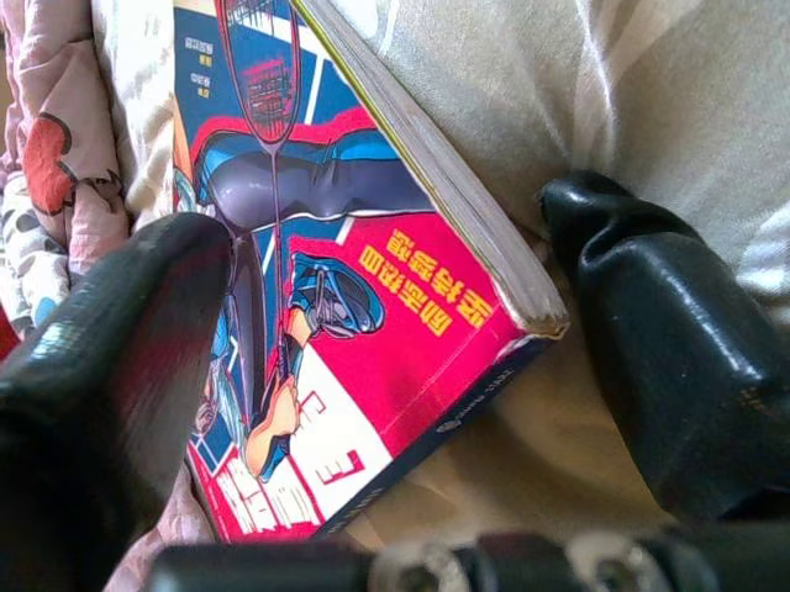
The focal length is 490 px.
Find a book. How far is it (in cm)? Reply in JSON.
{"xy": [390, 299], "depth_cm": 9.9}
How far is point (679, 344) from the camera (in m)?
0.061
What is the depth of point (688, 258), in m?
0.063
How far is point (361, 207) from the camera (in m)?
0.101
